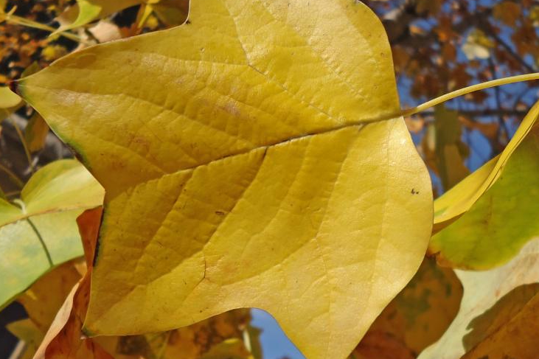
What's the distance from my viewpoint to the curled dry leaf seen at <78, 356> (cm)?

28.9 cm.

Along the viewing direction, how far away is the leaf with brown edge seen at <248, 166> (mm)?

251 mm.

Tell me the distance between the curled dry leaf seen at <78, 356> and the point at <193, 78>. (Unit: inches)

4.4 in.

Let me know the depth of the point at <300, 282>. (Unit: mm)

243 mm.

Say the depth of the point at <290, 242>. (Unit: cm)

24.7 cm.

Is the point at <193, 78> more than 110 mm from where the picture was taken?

Yes.

